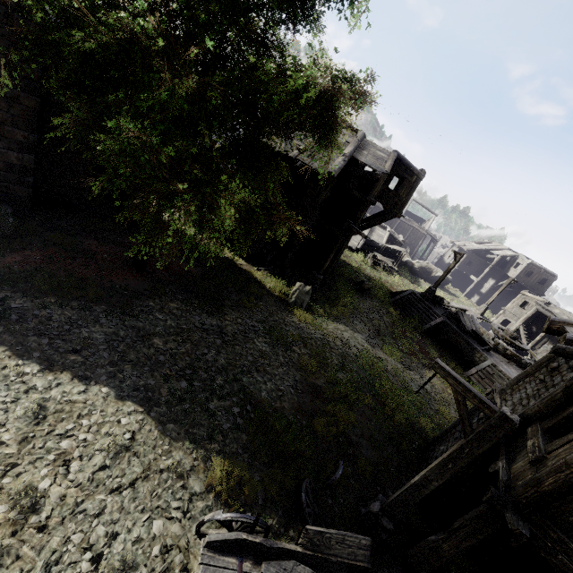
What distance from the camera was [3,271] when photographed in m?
8.15

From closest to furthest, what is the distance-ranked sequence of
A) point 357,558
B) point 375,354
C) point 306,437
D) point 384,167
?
1. point 357,558
2. point 306,437
3. point 375,354
4. point 384,167

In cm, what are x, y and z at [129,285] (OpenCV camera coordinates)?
(-569, -5, 1038)

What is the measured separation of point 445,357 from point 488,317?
24.9 m

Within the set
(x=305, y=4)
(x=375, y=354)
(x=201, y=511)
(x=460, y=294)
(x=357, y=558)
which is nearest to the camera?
(x=357, y=558)

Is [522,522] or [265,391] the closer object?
[522,522]

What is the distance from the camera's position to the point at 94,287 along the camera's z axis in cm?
909

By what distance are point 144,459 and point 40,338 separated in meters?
3.98

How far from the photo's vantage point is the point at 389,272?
3350 centimetres

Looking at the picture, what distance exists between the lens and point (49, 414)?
558 cm

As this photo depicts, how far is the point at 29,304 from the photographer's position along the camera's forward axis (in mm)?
7629

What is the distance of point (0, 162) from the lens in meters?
10.3

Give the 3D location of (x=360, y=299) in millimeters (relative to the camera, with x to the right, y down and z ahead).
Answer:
(5692, 1000, 22078)

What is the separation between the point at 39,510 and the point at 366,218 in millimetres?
23166

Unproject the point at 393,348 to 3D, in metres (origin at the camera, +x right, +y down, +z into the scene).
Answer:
(6.24, 3.63, 16.72)

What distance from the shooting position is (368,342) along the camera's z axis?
16.4 metres

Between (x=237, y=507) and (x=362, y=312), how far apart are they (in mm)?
15997

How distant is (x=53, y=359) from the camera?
6.59 metres

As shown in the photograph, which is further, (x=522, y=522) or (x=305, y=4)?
(x=305, y=4)

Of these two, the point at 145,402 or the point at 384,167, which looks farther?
the point at 384,167

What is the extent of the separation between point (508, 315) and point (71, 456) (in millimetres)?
41624

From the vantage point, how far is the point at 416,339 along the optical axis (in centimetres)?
2050

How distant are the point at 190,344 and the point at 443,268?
47848mm
